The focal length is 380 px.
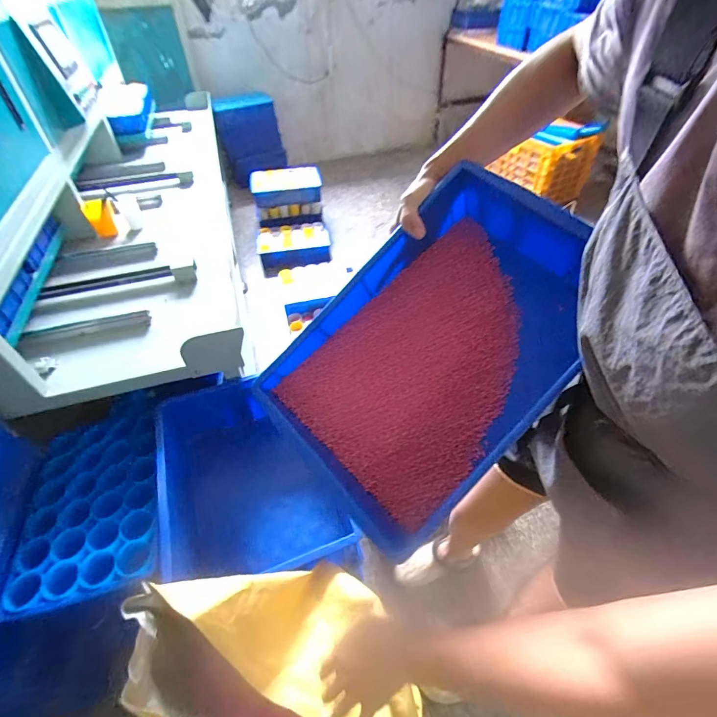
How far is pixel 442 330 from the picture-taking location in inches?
20.25

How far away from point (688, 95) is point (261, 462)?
93.0 centimetres

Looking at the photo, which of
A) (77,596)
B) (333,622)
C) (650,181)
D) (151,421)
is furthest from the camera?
(151,421)

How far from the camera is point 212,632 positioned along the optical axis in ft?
1.705

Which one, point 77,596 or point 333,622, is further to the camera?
point 77,596

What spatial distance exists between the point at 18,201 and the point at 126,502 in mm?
1112

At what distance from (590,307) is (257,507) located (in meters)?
0.807

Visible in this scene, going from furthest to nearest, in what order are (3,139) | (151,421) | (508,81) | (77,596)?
1. (3,139)
2. (151,421)
3. (77,596)
4. (508,81)

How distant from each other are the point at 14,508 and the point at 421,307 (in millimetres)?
940

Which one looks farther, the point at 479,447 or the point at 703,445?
the point at 479,447

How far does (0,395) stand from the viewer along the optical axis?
2.667 ft

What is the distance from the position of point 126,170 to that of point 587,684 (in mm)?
2379

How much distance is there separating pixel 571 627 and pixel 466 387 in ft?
0.875

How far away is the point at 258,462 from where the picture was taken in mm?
936

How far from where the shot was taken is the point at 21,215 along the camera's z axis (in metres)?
1.283

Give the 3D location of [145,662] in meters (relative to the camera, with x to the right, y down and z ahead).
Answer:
(-0.250, 0.356, 0.447)

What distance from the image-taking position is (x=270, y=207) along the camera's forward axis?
7.309 feet

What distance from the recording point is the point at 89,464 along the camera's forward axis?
0.904 metres

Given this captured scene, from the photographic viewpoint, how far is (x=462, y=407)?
49.4 centimetres

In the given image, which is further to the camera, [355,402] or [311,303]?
[311,303]

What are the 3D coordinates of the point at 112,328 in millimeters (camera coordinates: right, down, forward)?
(-650, -78, 1009)

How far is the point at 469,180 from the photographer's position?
1.658 feet

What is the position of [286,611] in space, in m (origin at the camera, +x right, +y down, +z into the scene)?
(-0.113, 0.398, 0.601)
